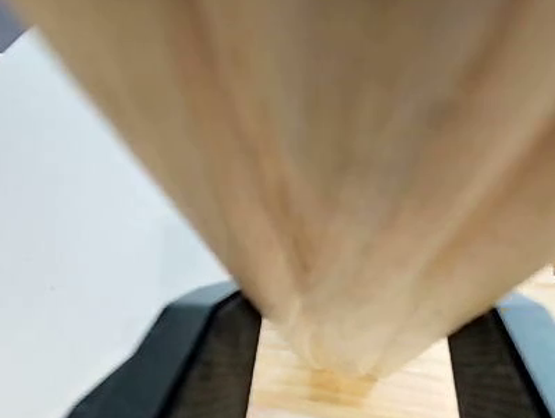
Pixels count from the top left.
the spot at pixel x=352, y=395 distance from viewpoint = 0.14 m
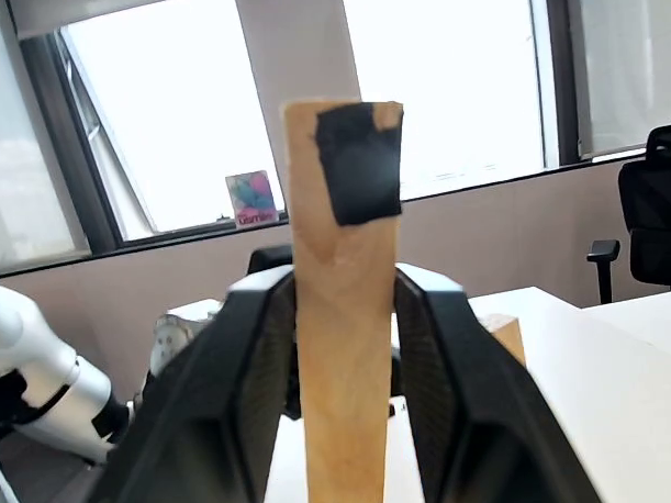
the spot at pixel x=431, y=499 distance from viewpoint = 0.07 m
